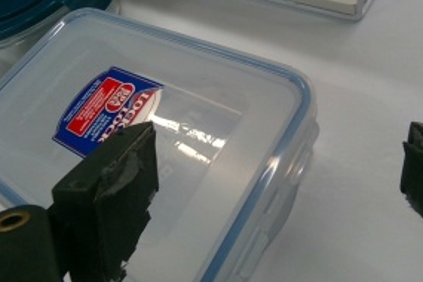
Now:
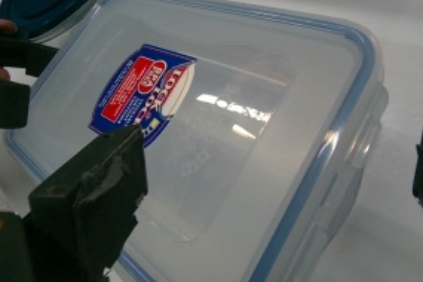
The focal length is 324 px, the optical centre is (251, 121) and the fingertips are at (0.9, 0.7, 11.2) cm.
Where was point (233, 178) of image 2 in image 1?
[192, 192]
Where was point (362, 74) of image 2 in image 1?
[300, 112]
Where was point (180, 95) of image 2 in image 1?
[147, 116]
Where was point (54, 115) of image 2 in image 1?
[12, 125]
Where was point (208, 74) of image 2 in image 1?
[173, 100]
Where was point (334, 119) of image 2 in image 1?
[277, 146]
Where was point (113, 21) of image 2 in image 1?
[79, 40]
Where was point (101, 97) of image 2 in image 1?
[67, 111]
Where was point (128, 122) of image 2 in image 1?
[95, 137]
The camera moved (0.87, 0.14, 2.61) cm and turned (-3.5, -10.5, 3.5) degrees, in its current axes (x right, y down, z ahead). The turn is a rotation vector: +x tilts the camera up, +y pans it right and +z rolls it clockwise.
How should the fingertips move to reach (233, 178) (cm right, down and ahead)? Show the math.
Match in image 1: (192, 192)
Lens distortion: small
With the camera's turn undone = (192, 192) rotated by (3.5, 10.5, -3.5) degrees = (256, 172)
Parallax in x = 256 − 233 = 23 px
Pixels from centre = 256 − 251 = 5 px
Depth = (focal length × move right − pixels from centre × move ahead) / parallax = (324 × 0.87 − 5 × 2.61) / 23 = (281.88 − 13.05) / 23 = 268.83 / 23 = 11.7 cm
Right of the camera = (x − centre x) × depth / focal length = (233 − 251) × 11.7 / 324 = -0.7 cm
Down from the camera = (y − centre y) × depth / focal length = (178 − 121) × 11.7 / 324 = 2.1 cm
Offset = (right, down, depth) − fingertips = (-0.7, 2.1, 11.7) − (0.9, 0.7, 11.2) = (-1.6, 1.4, 0.5) cm
If I closed now, would that point be between the fingertips? maybe
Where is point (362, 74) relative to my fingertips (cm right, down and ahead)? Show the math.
Match in image 1: (300, 112)
Lens distortion: small
With the camera's turn undone = (300, 112) rotated by (3.5, 10.5, -3.5) degrees = (362, 86)
Parallax in y = 86 − 74 = 12 px
Pixels from centre = 86 − 121 = -35 px
Depth = (focal length × move down − pixels from centre × move ahead) / parallax = (324 × 0.14 − (-35) × 2.61) / 12 = (45.36 − (-91.35)) / 12 = 136.71 / 12 = 11.4 cm
Right of the camera = (x − centre x) × depth / focal length = (362 − 251) × 11.4 / 324 = 3.9 cm
Down from the camera = (y − centre y) × depth / focal length = (74 − 121) × 11.4 / 324 = -1.7 cm
Offset = (right, down, depth) − fingertips = (3.9, -1.7, 11.4) − (0.9, 0.7, 11.2) = (3.0, -2.4, 0.2) cm
If I closed now, would that point be between the fingertips? no
